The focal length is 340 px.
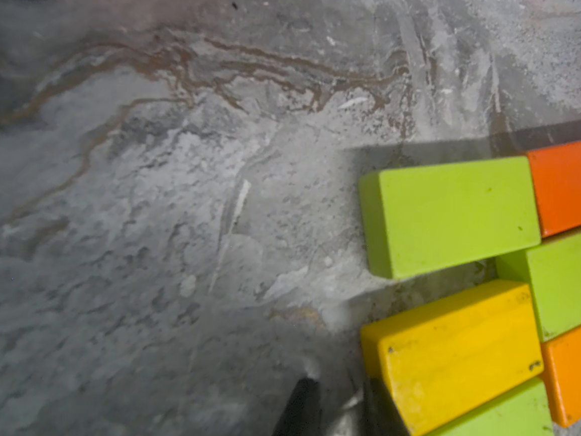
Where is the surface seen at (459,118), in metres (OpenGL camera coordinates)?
(0.063, 0.035, -0.115)

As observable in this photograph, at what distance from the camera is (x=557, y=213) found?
0.350 ft

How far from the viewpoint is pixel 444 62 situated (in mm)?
115

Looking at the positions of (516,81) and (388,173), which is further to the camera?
(516,81)

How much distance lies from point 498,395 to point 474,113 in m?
0.091

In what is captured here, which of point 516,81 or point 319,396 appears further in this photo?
point 516,81

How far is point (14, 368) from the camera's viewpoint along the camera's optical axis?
3.36 inches

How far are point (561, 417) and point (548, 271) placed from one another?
4.5 centimetres

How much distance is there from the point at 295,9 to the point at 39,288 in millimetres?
96

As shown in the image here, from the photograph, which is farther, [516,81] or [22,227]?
[516,81]

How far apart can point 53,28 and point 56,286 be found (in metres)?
0.058

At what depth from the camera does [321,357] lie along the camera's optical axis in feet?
0.327

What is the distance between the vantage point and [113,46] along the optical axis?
9.2cm

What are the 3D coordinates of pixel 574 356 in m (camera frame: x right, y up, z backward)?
(0.097, -0.044, -0.103)

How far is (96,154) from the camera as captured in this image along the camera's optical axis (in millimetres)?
90

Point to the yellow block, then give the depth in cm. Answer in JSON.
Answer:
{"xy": [457, 350], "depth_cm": 9.5}

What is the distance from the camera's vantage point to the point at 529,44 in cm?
12.6

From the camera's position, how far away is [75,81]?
0.296 ft
